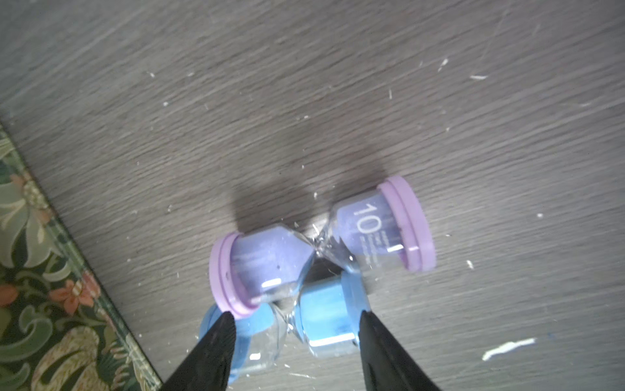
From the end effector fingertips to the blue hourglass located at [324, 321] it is 2.9 centimetres.
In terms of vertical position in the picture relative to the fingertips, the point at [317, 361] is further down.
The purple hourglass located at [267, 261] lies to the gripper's left.
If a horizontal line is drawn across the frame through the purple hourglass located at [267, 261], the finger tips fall below it.
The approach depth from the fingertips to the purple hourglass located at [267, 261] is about 2.5 centimetres.
